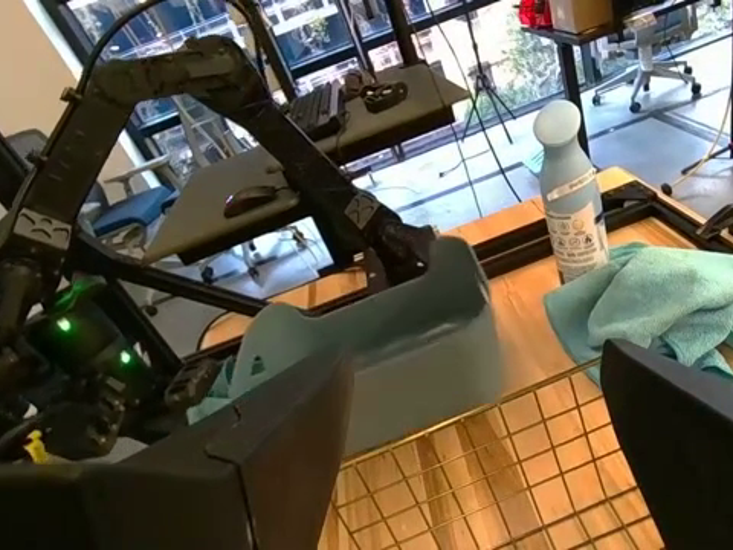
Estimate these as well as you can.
The horizontal direction the bottle must move in the image to reach the teal cloth at (678, 298) is right.
Along the image's vertical axis, the bottle is displaced from the teal cloth at (678, 298) in this direction: up.
